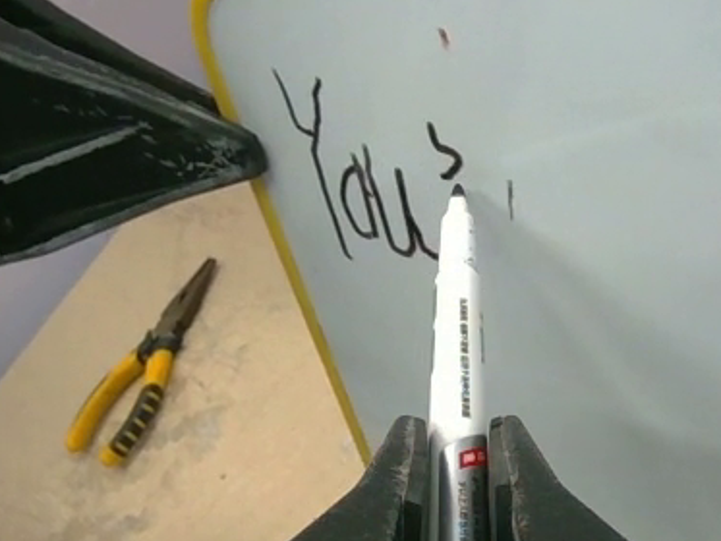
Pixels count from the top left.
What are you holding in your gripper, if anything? A white marker
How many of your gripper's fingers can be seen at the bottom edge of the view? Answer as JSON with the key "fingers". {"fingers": 2}
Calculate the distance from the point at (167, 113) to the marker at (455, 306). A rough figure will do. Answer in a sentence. Taking depth into account, the point at (167, 113) and the marker at (455, 306) are 12cm apart.
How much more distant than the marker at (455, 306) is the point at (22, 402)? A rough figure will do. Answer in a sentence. Relative to the camera, the point at (22, 402) is deeper than the marker at (455, 306) by 49cm.
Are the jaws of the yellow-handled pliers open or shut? Shut
